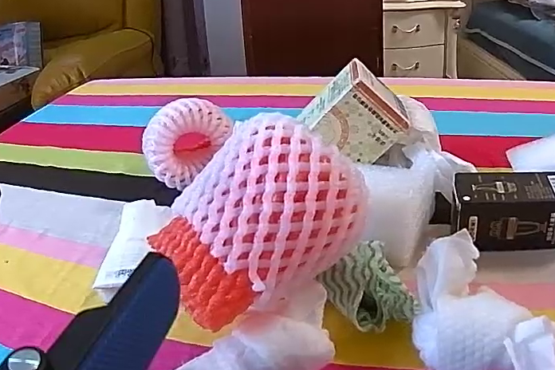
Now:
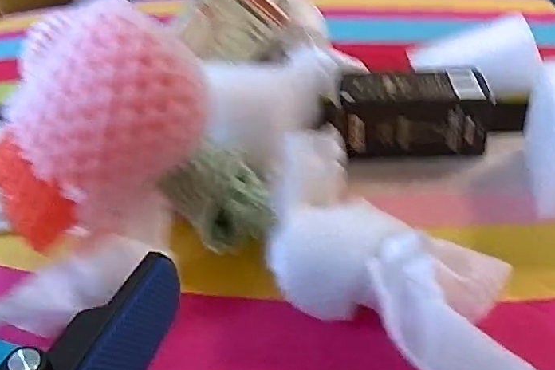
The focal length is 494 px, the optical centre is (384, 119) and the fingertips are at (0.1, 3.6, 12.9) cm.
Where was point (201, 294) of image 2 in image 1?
[347, 365]
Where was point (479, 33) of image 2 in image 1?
out of view
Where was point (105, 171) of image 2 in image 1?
[284, 266]
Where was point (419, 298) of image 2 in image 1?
[541, 368]
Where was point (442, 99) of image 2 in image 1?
[545, 199]
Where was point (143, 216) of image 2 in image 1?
[308, 302]
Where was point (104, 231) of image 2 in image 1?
[270, 313]
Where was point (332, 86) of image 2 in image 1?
[447, 185]
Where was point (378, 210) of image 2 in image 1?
[503, 298]
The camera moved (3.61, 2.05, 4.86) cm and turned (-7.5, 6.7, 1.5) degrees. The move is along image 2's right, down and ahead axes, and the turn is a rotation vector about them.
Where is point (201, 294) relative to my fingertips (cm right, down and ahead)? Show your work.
In image 1: (347, 365)
Lens distortion: too large to triangulate
Depth by eye ~ 19.7 cm
Right of the camera ~ -8.1 cm
Down from the camera ~ 7.7 cm
From the fingertips = (right, down, depth) - fingertips = (-8.1, 7.7, 19.7) - (0.1, 3.6, 12.9) = (-8.2, 4.1, 6.8) cm
Would the fingertips close on that exact spot? no
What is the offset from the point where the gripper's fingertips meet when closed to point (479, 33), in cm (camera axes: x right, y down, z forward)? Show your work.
In image 1: out of view, so can't triangulate
Depth by eye ~ 32.3 cm
Right of the camera ~ 6.4 cm
Down from the camera ~ -5.8 cm
From the fingertips = (right, down, depth) - fingertips = (6.4, -5.8, 32.3) - (0.1, 3.6, 12.9) = (6.3, -9.4, 19.4) cm
Would the fingertips close on that exact spot? no
